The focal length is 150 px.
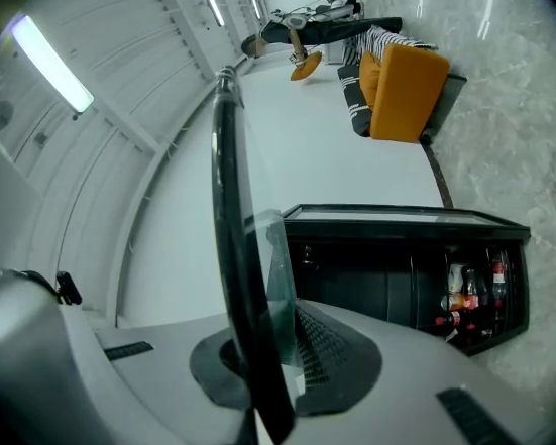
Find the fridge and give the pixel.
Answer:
(413,275)

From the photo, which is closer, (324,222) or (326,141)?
(324,222)

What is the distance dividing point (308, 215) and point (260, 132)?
105.8 cm

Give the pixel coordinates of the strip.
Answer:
(233, 265)

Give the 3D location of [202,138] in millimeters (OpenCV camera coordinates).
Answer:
(-858, -926, 1502)

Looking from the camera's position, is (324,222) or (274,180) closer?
(324,222)

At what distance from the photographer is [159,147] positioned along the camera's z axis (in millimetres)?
1405

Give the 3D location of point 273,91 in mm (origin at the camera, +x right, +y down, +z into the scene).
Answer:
(-83, -1616, 1539)

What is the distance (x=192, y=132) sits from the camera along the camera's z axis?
1644 mm

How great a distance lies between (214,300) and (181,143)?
1.825 metres

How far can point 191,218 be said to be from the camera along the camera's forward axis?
1.116 m

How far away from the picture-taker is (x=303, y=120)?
3.874 feet

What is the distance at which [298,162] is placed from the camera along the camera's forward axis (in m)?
1.015

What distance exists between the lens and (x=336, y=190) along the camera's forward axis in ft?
2.821

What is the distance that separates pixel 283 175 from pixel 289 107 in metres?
0.889

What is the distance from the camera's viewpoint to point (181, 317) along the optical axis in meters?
0.873

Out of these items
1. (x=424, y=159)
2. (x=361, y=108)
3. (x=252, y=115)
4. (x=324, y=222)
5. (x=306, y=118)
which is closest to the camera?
(x=324, y=222)

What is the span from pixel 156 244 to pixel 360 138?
6.125 ft

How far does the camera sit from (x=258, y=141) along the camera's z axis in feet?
4.002
